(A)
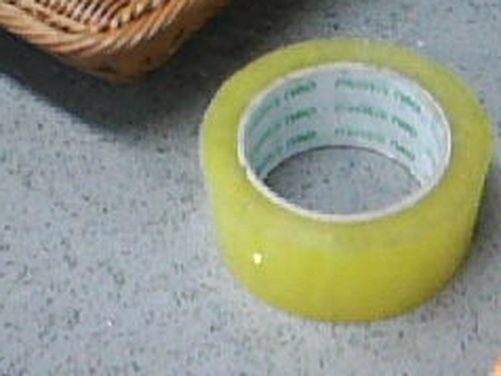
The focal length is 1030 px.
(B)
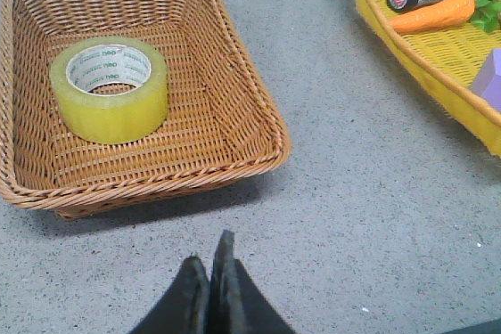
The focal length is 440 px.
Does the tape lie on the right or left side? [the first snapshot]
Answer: right
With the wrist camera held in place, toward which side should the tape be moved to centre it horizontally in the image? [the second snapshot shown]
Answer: right
